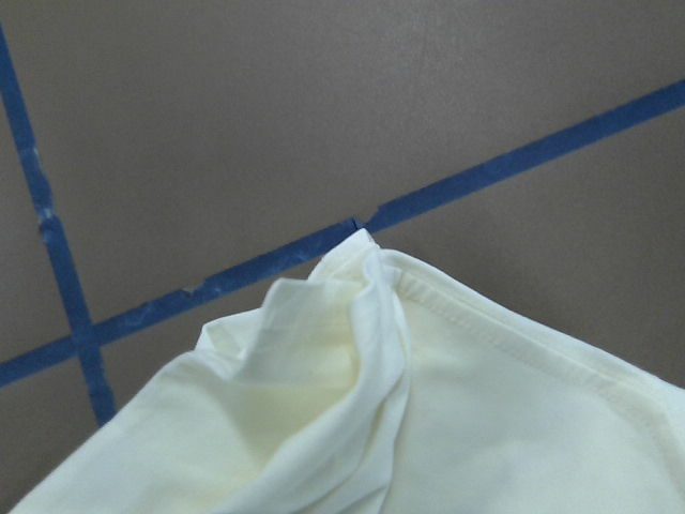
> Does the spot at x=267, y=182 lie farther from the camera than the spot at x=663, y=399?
yes
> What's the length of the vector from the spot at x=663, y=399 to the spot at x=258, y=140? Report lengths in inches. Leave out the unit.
7.3
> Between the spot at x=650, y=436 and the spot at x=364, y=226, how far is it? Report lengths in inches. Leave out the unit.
5.1
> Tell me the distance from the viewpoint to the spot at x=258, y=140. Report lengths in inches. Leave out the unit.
8.6
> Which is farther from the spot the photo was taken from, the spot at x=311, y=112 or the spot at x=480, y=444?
spot at x=311, y=112
